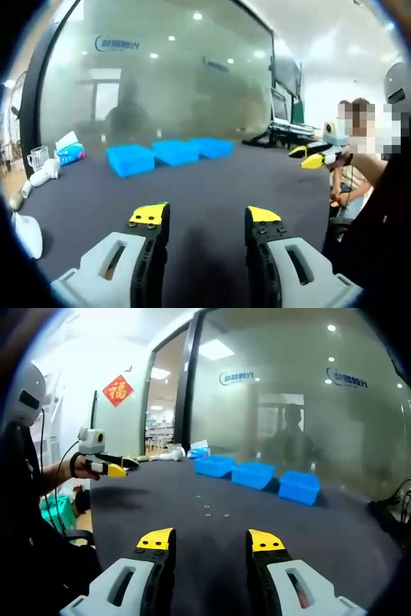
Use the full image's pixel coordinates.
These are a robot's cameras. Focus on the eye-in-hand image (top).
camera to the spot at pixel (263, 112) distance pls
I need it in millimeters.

It's 1250 mm away.

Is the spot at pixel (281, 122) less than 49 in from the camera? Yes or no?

yes

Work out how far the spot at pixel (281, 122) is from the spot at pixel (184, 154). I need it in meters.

I get 0.677 m.

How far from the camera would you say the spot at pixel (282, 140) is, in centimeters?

Roughly 78.7 cm.

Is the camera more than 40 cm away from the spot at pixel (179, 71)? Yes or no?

yes

